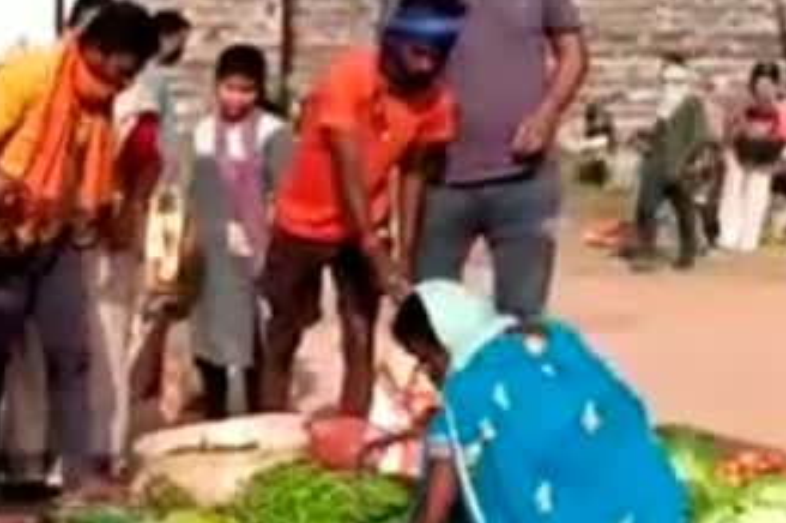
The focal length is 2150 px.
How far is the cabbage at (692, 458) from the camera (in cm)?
616.8
